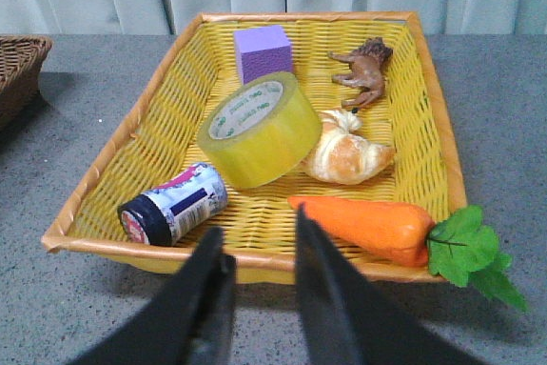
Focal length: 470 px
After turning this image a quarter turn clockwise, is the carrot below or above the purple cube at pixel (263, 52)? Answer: below
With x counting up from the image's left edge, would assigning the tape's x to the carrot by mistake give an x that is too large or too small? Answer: too small
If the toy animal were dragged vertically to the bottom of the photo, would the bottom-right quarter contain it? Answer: yes
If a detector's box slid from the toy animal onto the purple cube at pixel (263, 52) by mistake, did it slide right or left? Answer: left
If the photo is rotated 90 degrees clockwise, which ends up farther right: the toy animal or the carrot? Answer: the toy animal
